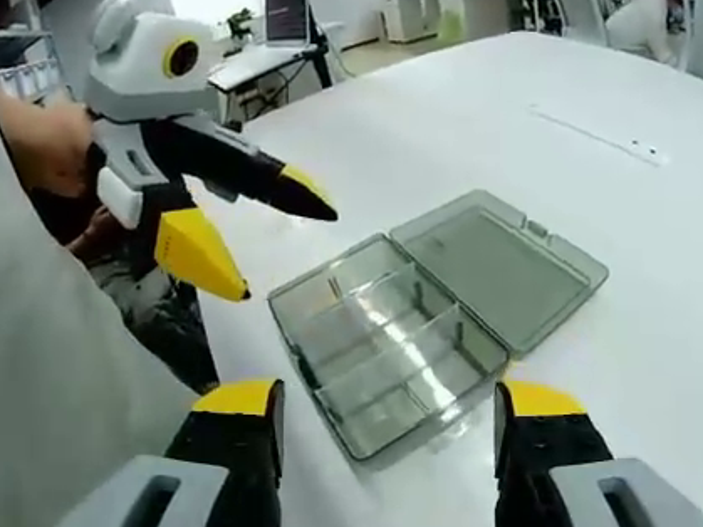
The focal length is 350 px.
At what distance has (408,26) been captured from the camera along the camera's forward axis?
369.6cm

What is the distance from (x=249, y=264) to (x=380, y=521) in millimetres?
304

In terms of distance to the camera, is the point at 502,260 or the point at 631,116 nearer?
the point at 502,260

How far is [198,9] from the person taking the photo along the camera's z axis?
2.984 m

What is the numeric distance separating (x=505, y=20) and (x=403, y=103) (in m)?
3.844

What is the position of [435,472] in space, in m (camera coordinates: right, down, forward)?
(0.052, 0.141, 0.202)

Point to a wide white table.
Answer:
(685,237)

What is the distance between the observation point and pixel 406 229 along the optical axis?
0.321 meters

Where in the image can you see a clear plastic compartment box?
[391, 344]

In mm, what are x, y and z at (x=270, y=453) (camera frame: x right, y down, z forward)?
(-18, 42, 68)

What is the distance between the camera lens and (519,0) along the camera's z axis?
2.962 m

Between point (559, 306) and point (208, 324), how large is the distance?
1.081ft

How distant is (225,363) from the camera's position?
0.310m

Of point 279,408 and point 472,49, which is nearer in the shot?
point 279,408

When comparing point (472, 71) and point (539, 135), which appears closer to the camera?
point (539, 135)

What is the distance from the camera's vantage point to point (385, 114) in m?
0.611

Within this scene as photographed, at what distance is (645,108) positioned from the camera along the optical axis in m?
0.438

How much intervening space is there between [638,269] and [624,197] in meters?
0.116

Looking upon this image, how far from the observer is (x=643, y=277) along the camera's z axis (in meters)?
0.244
